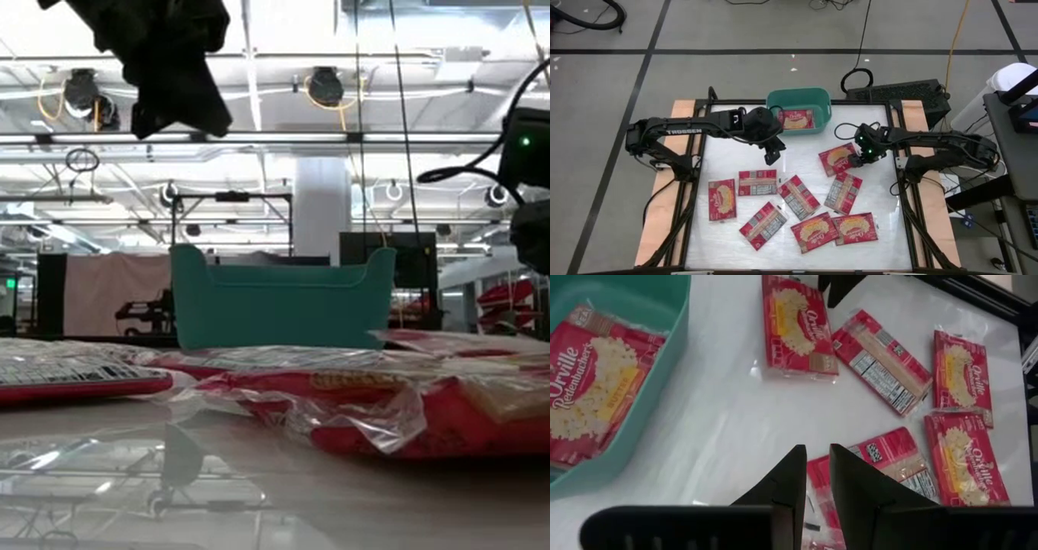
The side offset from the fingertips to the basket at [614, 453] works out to 163 mm to the left.
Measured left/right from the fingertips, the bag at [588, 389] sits 225 mm to the left.
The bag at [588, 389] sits 253 mm from the camera.
